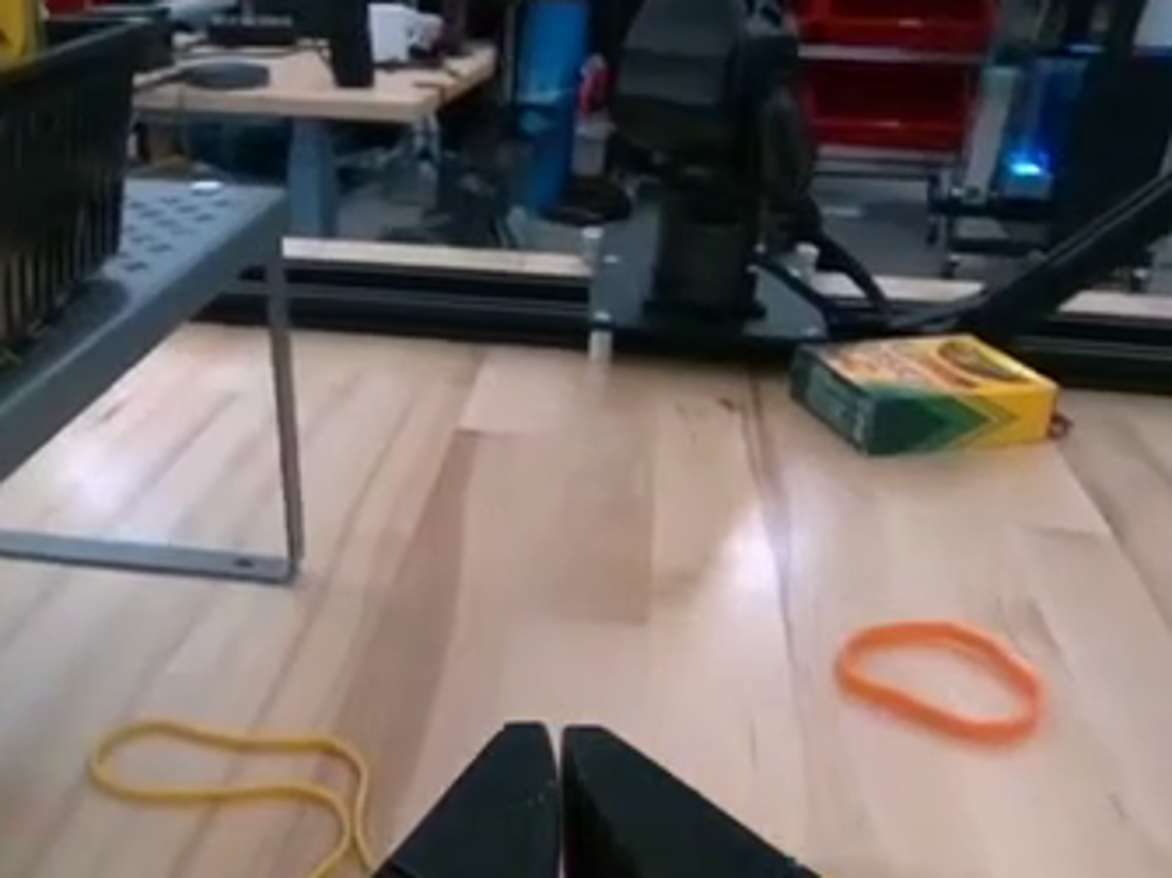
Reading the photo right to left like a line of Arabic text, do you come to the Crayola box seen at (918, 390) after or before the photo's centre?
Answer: Before
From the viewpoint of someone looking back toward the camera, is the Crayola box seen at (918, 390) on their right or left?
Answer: Left
